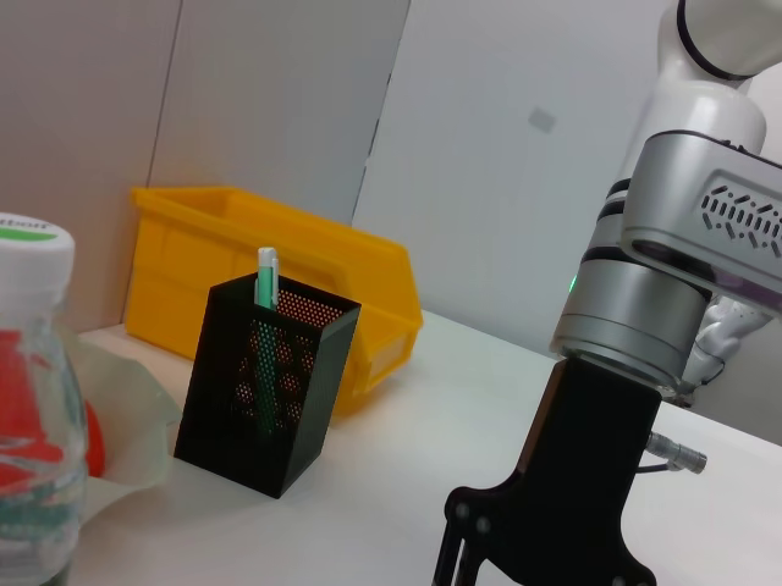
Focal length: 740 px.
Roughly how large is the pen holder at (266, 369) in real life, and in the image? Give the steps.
Actual span ≈ 13.1 cm
Edge pixels: (235, 480), (290, 280)
Span in pixels = √((290 - 235)² + (480 - 280)²) = 207 px
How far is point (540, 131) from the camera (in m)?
0.90
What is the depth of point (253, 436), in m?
0.44
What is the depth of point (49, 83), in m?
0.48
